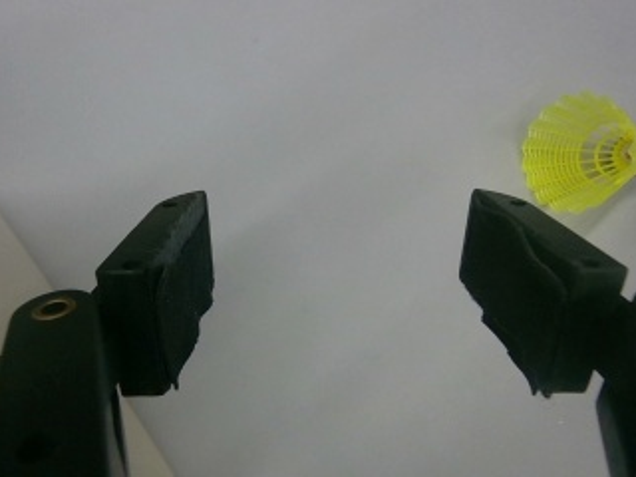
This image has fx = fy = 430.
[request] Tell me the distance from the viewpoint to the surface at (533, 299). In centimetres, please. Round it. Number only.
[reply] 8
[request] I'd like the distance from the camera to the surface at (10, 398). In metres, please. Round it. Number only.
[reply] 0.05
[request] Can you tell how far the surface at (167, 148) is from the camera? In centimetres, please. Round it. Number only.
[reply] 25
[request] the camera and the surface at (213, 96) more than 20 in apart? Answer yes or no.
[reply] No
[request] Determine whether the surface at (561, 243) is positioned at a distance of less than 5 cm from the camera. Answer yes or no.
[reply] No
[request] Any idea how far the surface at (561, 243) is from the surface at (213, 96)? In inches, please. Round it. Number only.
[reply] 9
